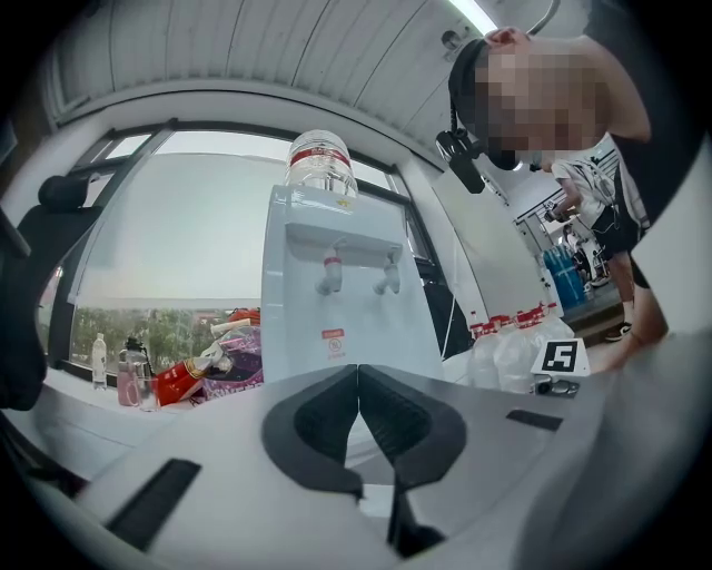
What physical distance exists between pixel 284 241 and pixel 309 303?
0.099m

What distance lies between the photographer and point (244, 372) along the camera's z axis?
0.388 m

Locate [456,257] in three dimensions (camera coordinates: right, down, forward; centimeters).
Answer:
(84.2, -21.6, 130.5)

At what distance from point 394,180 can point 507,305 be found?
182.1 centimetres

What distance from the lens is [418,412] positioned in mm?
56

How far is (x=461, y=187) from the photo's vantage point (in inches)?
48.59

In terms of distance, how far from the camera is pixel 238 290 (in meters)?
0.716

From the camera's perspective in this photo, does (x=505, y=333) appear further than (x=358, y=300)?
Yes

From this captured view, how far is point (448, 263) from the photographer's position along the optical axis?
1.364 metres

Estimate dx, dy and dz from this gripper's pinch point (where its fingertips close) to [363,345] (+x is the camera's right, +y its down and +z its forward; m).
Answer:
(0.000, 0.046, 0.146)

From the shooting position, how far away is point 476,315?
112.2 cm

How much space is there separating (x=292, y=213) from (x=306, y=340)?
0.197 m

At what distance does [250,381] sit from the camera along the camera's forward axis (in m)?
0.383

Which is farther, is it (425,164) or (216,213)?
(425,164)

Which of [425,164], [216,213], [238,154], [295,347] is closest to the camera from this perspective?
[295,347]

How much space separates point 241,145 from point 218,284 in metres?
1.265

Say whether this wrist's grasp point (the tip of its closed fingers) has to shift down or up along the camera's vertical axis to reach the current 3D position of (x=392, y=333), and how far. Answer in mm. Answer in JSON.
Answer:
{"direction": "down", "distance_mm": 37}

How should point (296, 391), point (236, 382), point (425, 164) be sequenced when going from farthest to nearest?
point (425, 164) → point (236, 382) → point (296, 391)

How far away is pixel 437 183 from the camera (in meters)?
1.425

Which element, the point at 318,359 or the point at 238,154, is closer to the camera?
the point at 318,359

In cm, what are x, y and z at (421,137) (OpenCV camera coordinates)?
(84.4, -194.9, 174.9)

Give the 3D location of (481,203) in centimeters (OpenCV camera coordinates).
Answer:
(100.0, -64.9, 110.8)

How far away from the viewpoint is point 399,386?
7.3 cm

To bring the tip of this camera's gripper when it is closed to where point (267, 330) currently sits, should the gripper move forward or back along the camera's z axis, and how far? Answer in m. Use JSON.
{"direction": "forward", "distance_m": 0.068}

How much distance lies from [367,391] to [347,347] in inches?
6.30

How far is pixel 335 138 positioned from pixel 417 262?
3.463 feet

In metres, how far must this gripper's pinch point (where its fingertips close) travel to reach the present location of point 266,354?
0.129
